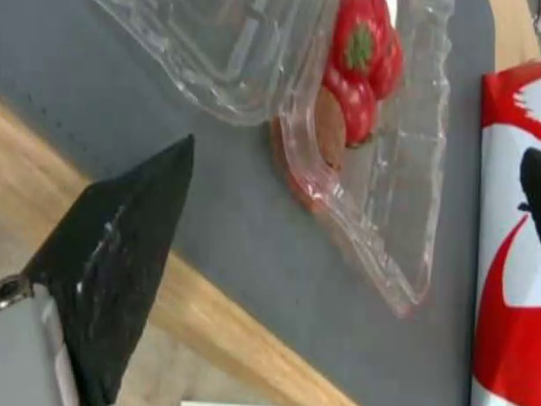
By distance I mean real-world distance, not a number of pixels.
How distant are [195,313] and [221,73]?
6.0cm

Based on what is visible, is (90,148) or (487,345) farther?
(487,345)

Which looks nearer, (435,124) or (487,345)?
(435,124)

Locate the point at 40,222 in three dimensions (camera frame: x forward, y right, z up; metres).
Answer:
(0.109, -0.054, -0.003)

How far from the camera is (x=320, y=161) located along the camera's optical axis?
0.140 meters

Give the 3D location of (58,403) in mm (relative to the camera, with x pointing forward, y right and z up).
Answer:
(68, -31, -22)

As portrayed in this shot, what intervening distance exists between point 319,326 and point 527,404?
16.0 centimetres

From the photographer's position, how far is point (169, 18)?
0.445ft

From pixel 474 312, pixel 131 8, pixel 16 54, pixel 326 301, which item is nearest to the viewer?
pixel 16 54

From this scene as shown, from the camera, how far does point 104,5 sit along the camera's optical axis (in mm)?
120

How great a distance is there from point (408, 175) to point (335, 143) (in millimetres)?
68

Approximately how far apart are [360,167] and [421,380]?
4.21 inches

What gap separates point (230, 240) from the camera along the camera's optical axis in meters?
0.148

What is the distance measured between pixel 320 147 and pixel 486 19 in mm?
402

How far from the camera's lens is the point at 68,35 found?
0.113 m

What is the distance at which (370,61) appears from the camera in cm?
15.0

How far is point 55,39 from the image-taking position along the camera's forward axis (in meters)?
0.111

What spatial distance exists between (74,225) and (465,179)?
31.5cm

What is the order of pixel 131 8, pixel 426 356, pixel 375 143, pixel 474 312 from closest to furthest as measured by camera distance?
pixel 131 8 < pixel 375 143 < pixel 426 356 < pixel 474 312

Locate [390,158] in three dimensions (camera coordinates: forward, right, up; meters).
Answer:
(0.213, 0.061, 0.017)

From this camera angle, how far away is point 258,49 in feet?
0.535

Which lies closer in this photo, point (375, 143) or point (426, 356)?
point (375, 143)

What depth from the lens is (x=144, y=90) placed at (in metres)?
0.128
